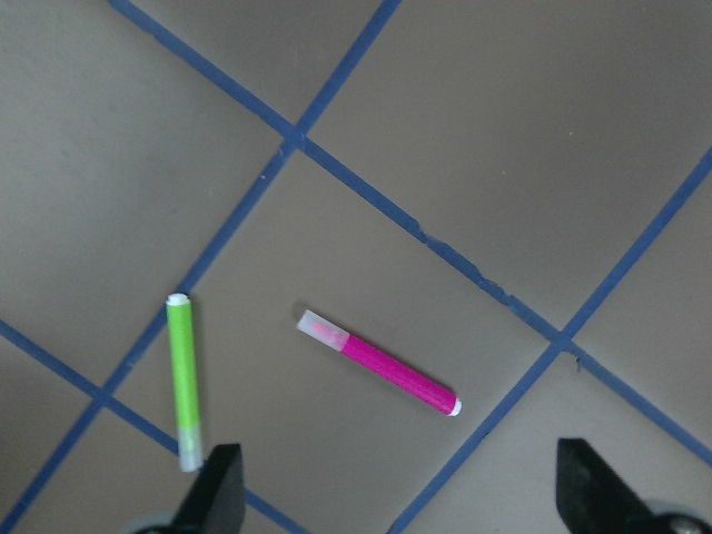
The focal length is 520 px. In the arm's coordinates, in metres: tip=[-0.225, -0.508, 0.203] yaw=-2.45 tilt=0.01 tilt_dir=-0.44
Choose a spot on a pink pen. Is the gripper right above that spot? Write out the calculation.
Pink pen: pixel (313, 325)
Spot straight below the gripper: (376, 316)
Error right in the picture ≈ -0.046 m
Error up in the picture ≈ -0.004 m
Picture right, in the arm's axes = (cos(yaw), sin(yaw)) = (cos(-2.45), sin(-2.45)) = (-0.770, -0.638)
Picture up, in the arm's axes = (-sin(yaw), cos(yaw)) = (0.638, -0.770)
Move = error right × picture right + error up × picture up = -0.046 × (-0.770, -0.638) + (-0.004) × (0.638, -0.770) = (0.033, 0.032) m
Goal = tip + move = (-0.225, -0.508) + (0.033, 0.032) = (-0.192, -0.476) m
Distance to move = √(0.033² + 0.032²) = 0.046 m
Lined up (within 0.02 m)? 0.046 ≥ 0.02, so no
